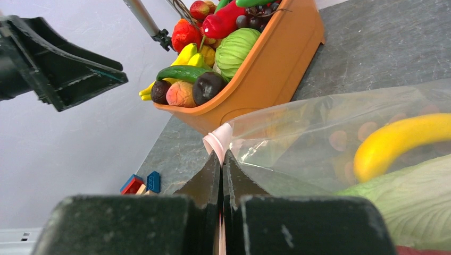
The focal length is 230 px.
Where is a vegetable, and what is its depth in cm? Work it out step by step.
Pixel: (237, 44)
Edge pixels: (220, 69), (248, 28)
Size in the image = √((248 − 220)² + (69 − 28)²) = 50 px
True size ≈ 8.0 cm
Depth = focal length × true size ÷ size in the image = 230 × 8.0 ÷ 50 = 36.8 cm
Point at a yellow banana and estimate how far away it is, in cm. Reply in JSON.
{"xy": [188, 51], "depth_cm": 43.6}
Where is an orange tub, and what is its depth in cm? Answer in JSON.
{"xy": [262, 87], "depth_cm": 38.4}
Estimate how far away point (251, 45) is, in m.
0.36
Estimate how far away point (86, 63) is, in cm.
26.2
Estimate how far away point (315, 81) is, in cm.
46.9
